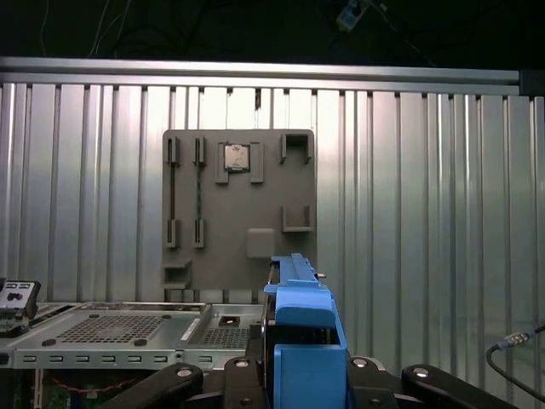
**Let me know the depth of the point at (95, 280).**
17.9 inches.

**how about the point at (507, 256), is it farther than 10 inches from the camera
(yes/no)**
Yes.

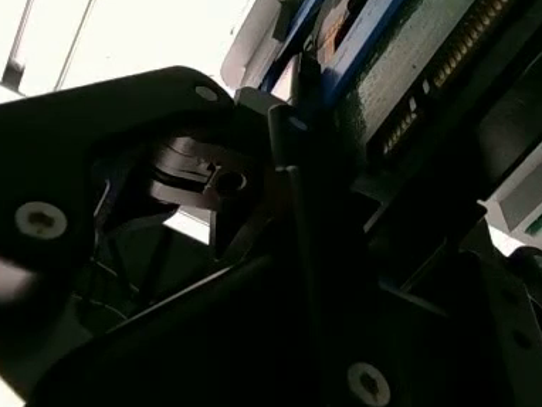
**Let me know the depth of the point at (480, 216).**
3.8 inches.

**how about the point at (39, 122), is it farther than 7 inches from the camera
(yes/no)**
No.

